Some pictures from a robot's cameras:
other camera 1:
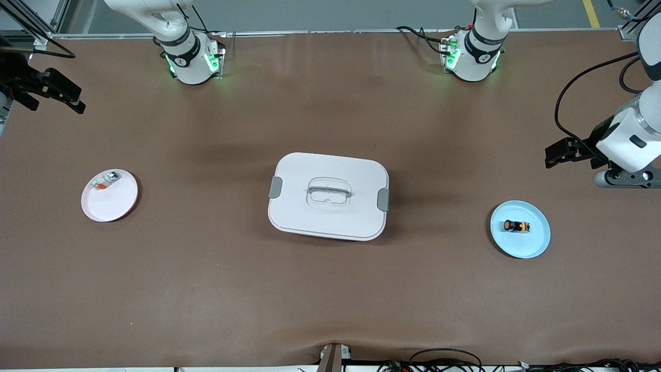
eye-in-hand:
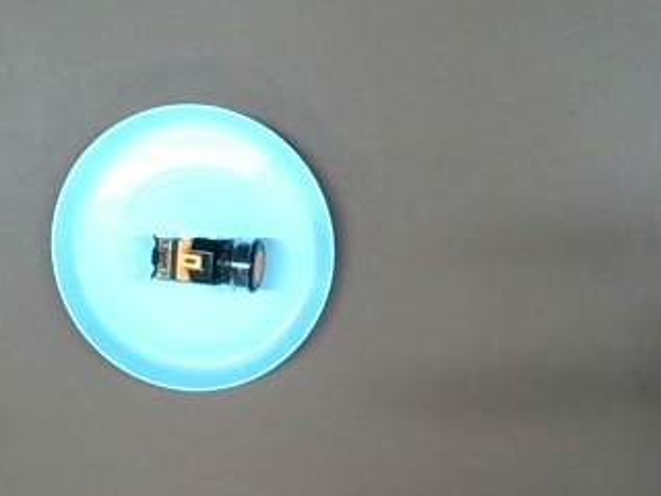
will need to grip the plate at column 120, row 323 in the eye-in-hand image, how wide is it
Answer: The real width of the plate at column 120, row 323 in the eye-in-hand image is roughly 186 millimeters.
